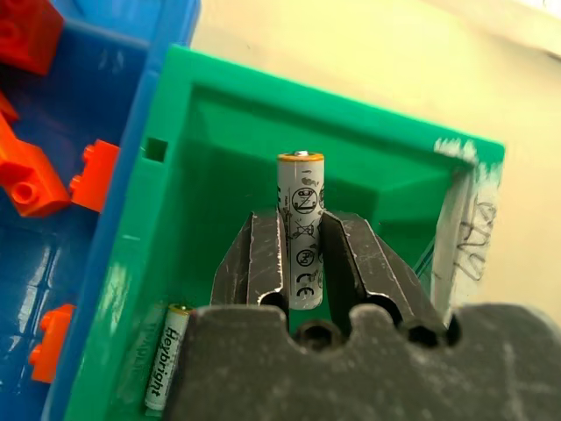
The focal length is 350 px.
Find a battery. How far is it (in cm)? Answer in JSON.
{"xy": [301, 168], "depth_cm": 10.0}
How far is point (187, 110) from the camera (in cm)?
10.4
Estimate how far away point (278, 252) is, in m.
0.074
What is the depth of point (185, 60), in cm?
10.2
